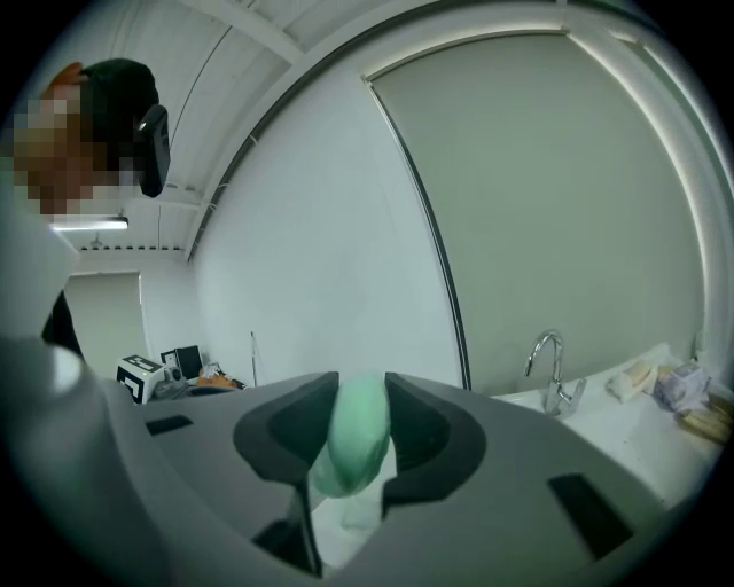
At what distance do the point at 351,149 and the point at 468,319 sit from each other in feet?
2.697

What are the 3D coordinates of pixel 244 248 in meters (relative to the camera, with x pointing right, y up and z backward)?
(-0.870, 0.313, -1.094)

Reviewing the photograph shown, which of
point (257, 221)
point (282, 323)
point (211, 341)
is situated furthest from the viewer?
point (211, 341)

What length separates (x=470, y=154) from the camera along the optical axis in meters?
0.517

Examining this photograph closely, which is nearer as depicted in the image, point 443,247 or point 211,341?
point 443,247

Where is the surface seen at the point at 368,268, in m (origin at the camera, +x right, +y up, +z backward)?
(0.014, 0.077, -0.589)

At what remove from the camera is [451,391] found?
0.248ft

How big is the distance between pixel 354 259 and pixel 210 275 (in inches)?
84.70

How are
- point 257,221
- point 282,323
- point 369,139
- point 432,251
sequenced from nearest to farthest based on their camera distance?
point 432,251 < point 369,139 < point 282,323 < point 257,221

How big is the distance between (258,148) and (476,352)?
193.7cm

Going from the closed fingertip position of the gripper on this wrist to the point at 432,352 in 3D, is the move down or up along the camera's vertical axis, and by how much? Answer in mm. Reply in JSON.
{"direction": "down", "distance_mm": 133}

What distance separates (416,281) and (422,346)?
202 mm

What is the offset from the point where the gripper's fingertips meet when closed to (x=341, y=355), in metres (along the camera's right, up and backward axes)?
(-0.089, -0.212, -0.572)

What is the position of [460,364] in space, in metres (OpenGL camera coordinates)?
(0.321, -0.245, -0.513)

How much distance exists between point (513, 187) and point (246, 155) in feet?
6.459

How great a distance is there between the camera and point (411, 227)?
0.504 metres

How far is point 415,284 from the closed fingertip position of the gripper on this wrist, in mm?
438

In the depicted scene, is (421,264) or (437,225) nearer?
(421,264)

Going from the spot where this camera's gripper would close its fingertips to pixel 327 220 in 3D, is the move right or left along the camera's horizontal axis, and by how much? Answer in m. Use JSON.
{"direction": "left", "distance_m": 0.146}

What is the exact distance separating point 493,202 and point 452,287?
0.358 m

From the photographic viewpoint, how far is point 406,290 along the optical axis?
525mm

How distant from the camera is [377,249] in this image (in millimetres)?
566

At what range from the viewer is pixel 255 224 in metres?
1.004

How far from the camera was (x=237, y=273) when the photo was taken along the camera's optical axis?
1180mm

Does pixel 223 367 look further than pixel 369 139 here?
Yes

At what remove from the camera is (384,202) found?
1.778ft

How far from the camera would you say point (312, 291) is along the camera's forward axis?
736 millimetres
